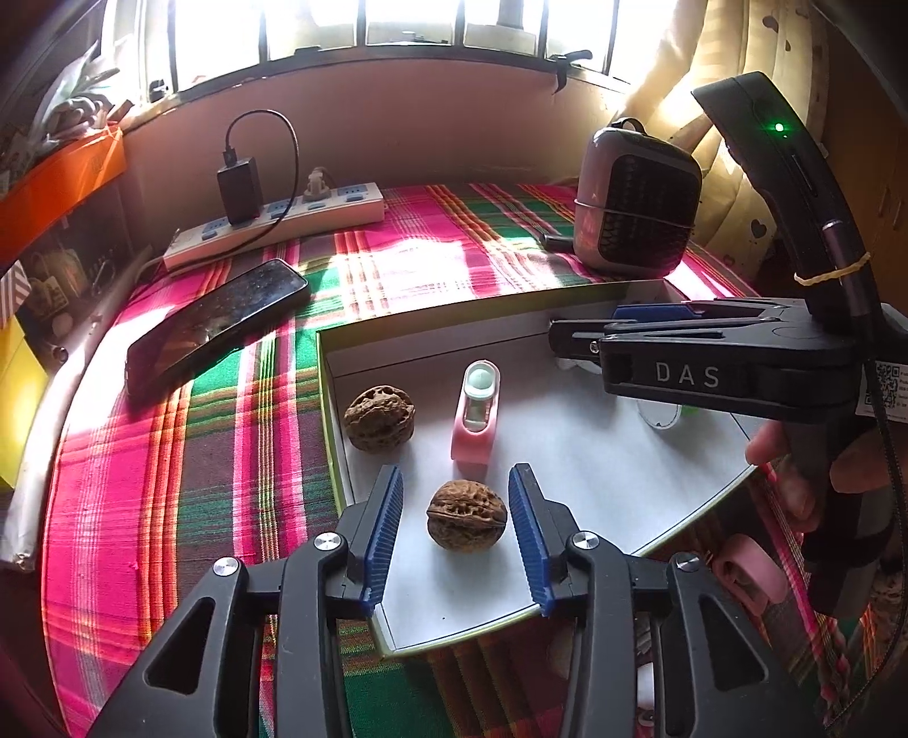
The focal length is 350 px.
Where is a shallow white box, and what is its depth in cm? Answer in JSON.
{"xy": [567, 448], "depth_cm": 16.6}
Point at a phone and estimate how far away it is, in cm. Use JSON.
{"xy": [215, 323], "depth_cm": 20.5}
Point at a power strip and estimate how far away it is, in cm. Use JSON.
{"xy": [272, 225], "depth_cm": 29.2}
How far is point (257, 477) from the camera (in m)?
0.149
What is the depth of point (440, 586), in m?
0.122
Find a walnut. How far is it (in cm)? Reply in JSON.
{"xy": [466, 514], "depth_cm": 11.9}
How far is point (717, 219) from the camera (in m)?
0.538
